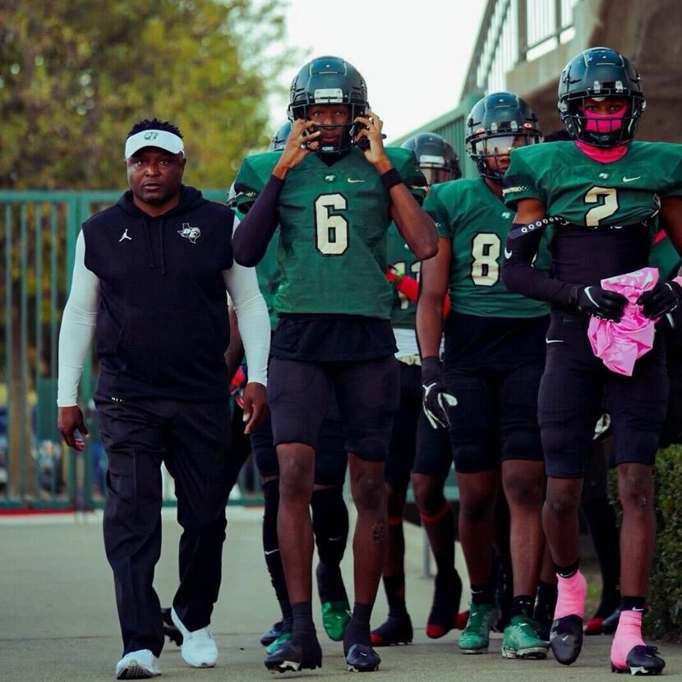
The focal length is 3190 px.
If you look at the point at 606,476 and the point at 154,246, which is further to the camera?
the point at 606,476

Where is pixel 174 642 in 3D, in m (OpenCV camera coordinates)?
(-0.75, 1.36, 14.32)

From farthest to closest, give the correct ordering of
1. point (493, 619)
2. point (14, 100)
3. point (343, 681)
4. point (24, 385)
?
point (14, 100) > point (24, 385) > point (493, 619) > point (343, 681)

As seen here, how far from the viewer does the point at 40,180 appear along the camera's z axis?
43750mm

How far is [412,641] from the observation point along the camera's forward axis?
14.2m

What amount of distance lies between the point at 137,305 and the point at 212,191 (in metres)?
13.3

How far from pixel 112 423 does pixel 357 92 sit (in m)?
1.52

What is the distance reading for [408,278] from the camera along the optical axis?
14.2 m

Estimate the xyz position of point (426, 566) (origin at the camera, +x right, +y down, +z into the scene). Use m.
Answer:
(0.54, 1.41, 20.02)

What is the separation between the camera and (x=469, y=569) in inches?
524

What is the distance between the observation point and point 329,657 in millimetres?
12625

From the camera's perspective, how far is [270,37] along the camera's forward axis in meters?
50.6

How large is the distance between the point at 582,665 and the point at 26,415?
55.6 feet

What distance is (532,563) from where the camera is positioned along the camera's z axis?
12.4m

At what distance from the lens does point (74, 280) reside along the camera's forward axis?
12.0 metres

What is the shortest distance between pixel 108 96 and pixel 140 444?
32270mm

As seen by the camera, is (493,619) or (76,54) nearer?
(493,619)

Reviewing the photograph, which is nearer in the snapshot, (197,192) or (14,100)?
(197,192)

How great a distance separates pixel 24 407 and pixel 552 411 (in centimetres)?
1668

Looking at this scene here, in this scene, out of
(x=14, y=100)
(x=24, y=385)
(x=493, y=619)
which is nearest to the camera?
(x=493, y=619)

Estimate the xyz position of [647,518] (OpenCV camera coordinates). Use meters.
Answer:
(1.07, 0.62, 11.17)

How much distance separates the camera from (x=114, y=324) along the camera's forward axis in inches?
464

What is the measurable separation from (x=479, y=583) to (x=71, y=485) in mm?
13164
